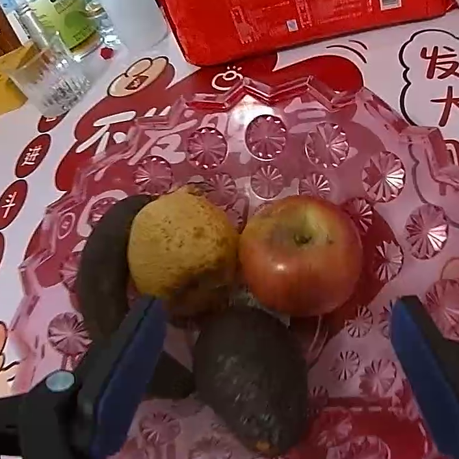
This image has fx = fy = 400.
Operator: Which thirds line could the red-yellow apple reach without crossing the centre of the frame: left or right?
Robot: right
Operator: Is the strip of image to the left of the red-yellow apple narrower than the strip to its right?
Robot: no
